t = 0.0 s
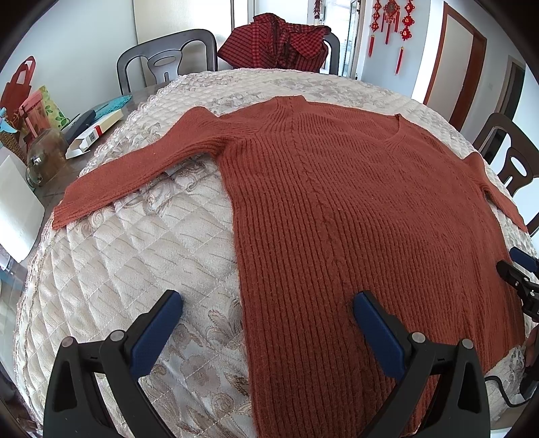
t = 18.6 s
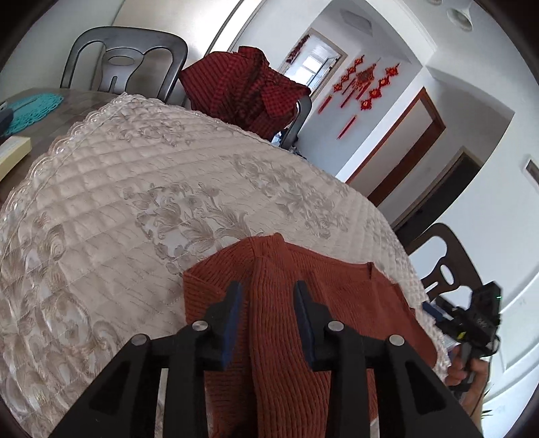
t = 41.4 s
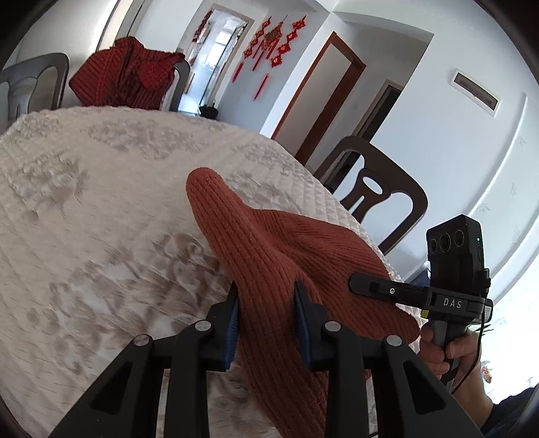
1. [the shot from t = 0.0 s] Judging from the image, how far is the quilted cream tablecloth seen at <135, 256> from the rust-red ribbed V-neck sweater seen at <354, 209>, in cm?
15.7
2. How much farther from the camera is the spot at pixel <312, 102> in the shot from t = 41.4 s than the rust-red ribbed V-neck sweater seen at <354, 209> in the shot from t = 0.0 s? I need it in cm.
211.3
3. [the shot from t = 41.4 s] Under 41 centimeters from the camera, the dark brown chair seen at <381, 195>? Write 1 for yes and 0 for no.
0
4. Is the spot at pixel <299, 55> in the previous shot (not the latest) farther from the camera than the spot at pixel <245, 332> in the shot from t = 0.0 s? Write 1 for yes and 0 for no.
1
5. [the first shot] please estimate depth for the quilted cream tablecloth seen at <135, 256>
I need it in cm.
12.4
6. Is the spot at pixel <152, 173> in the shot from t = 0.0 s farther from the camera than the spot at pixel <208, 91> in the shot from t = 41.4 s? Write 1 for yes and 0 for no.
0
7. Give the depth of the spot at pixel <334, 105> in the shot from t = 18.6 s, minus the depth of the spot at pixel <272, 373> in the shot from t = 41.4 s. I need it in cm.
232.8
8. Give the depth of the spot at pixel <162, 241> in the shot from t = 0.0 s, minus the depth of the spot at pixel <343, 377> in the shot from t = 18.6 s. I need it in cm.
8.4
